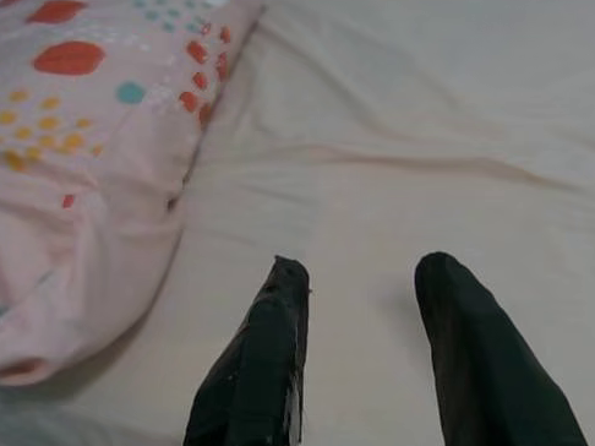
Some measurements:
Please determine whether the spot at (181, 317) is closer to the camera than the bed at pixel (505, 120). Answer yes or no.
Yes
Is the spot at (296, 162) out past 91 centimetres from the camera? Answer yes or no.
No
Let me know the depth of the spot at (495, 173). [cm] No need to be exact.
Approx. 55 centimetres
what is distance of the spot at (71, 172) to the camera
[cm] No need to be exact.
Approx. 40 centimetres
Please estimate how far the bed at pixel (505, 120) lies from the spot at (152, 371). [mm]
Approx. 479 millimetres
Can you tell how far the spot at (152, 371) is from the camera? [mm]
Approx. 440 millimetres
